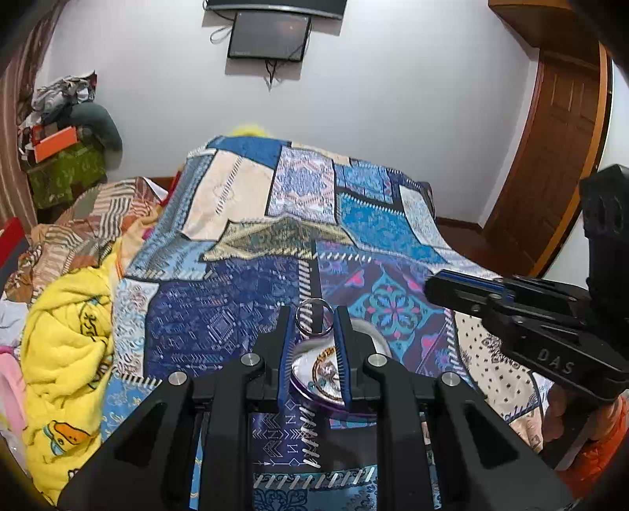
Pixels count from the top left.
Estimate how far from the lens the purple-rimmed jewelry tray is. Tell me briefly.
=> The purple-rimmed jewelry tray is at a depth of 6.6 inches.
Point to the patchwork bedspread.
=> (354, 220)
